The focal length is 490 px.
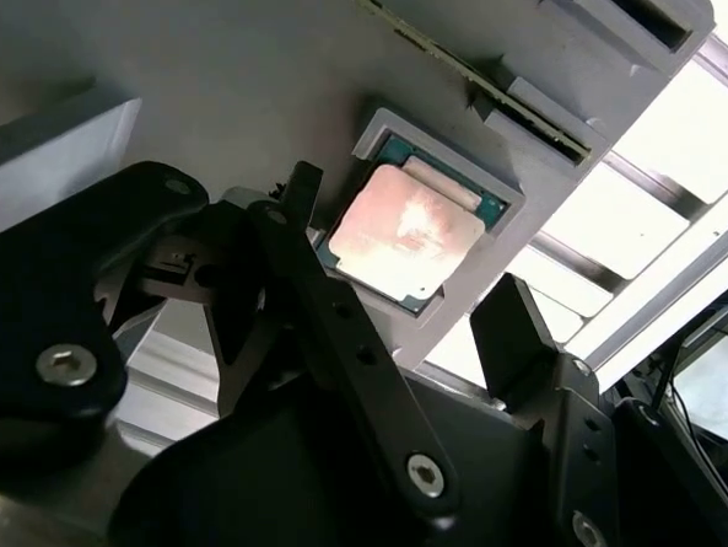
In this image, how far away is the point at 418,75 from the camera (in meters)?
0.151

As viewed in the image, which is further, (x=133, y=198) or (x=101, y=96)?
(x=101, y=96)

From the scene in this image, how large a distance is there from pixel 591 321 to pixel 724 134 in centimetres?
8.6

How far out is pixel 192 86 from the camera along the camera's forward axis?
0.513ft

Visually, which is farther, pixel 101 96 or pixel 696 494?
pixel 101 96

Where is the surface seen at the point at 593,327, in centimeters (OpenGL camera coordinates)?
(10.0, -2.3, -20.9)

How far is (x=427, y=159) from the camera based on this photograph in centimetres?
15.4

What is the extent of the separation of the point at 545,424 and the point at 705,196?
13.5 centimetres

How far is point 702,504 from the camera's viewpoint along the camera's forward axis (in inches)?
3.28

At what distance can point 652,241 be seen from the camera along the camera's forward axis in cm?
18.5

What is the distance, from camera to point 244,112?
160 mm

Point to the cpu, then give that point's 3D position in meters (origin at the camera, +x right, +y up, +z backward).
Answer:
(405, 230), at (0.014, 0.014, -0.163)

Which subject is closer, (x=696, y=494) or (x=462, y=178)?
(x=696, y=494)

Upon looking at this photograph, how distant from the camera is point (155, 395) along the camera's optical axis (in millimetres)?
242

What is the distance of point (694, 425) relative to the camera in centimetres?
125.8

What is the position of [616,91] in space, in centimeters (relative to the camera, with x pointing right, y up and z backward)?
(7.9, 5.7, -14.9)

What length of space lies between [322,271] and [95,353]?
0.045 metres

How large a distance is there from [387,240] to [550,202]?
6.0cm
